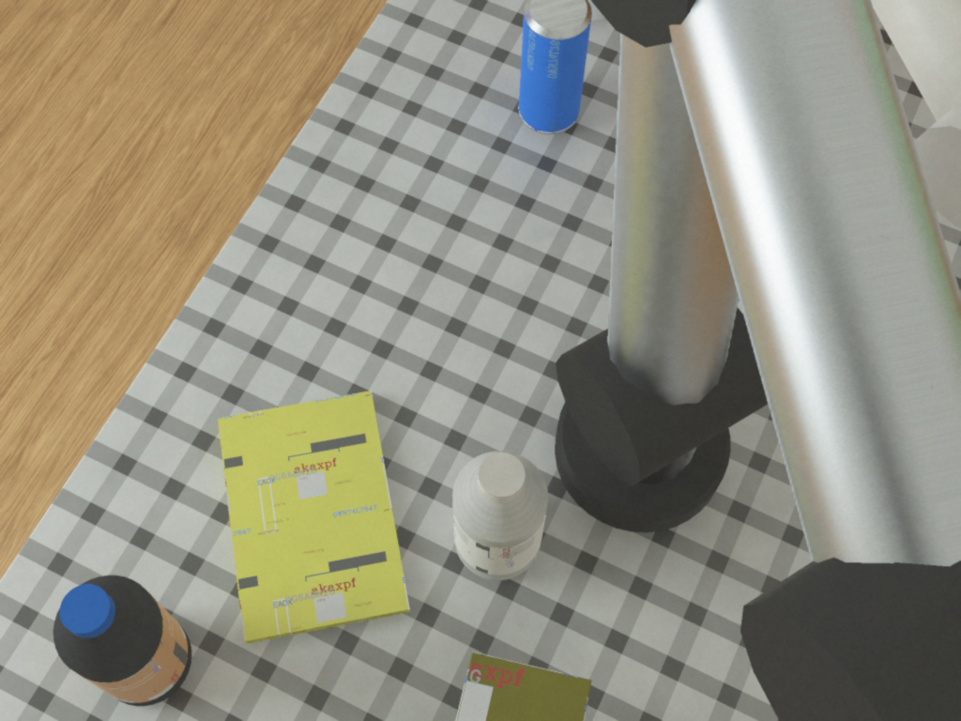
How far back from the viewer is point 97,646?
2.490 ft

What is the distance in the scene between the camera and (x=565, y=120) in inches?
41.54

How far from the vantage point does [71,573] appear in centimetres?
90.9

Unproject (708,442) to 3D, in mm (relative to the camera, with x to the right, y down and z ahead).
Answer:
(169, 61, 917)

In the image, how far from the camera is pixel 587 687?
2.242 feet

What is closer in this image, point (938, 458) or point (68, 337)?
point (938, 458)

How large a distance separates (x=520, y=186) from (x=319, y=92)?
121.0 centimetres

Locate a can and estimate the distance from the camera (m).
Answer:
(553, 63), 0.981 m

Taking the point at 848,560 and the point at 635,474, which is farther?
the point at 635,474

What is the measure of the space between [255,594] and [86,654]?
0.154 meters

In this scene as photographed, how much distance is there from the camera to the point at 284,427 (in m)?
0.948

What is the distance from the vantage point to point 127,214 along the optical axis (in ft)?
6.783

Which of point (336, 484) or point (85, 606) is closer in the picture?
point (85, 606)

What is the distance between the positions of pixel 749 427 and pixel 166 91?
1.523m

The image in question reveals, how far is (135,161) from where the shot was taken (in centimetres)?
211.2

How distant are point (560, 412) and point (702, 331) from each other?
0.237m

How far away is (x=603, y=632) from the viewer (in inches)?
35.16

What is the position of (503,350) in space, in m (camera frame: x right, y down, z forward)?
(0.018, -0.008, 0.987)
